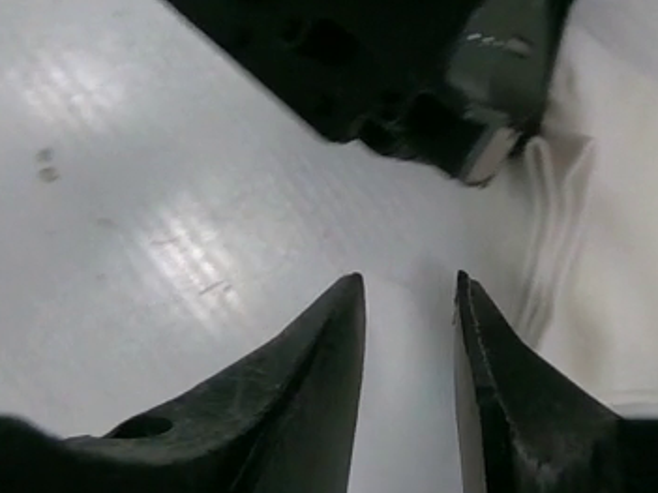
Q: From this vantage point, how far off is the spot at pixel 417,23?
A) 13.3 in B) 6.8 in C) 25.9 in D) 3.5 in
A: D)
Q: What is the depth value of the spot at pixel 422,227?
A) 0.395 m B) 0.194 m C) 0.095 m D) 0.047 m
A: B)
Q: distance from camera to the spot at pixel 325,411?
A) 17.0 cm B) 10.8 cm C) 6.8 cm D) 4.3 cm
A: B)
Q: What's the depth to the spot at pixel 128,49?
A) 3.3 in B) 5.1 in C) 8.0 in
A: C)
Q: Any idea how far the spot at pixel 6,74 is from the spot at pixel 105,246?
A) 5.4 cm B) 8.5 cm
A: A)
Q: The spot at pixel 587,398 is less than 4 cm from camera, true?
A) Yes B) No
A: B)
